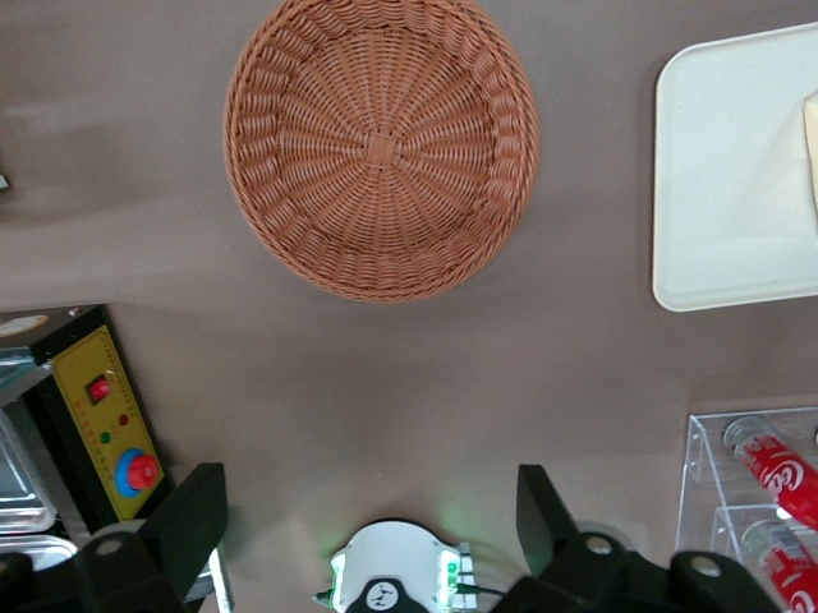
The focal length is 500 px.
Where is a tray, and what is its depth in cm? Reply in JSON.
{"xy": [729, 167], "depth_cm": 49.2}
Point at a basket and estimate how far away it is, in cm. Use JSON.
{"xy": [382, 143], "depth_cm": 49.4}
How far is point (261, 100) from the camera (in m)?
0.467
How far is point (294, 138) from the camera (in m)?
0.498
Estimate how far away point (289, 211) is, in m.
0.518
